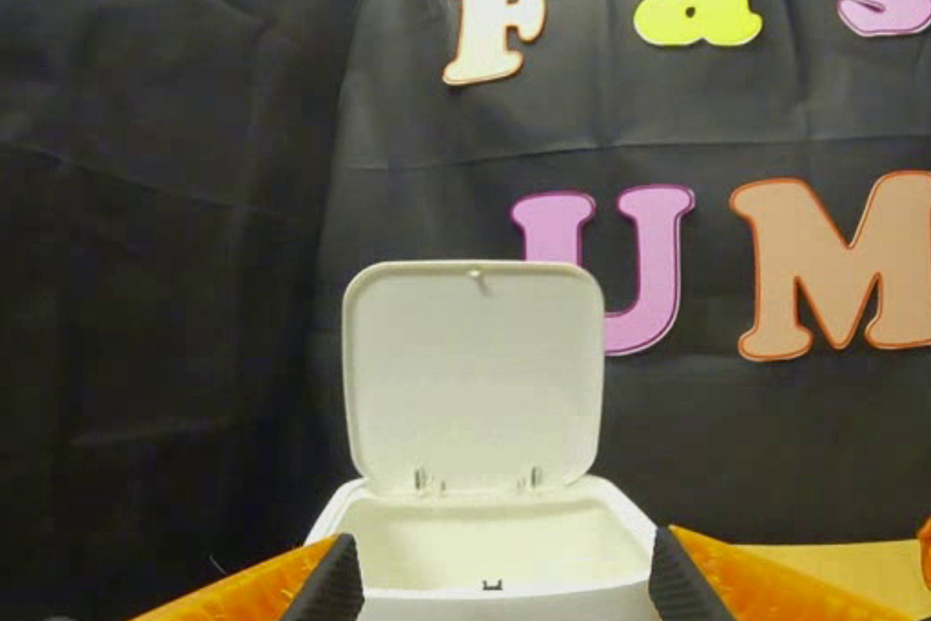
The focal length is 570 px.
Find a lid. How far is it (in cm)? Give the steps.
Location: (469, 331)
Opposite edges: (343, 378), (601, 378)
Size in pixels = 601 - 343 = 258 px
Physical size ≈ 19.6 cm
Distance from the camera = focal length · physical size / size in pixels = 570 · 19.6 / 258 = 43.3 cm
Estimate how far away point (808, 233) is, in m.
0.79
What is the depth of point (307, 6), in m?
1.01
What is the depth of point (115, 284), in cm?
62.0
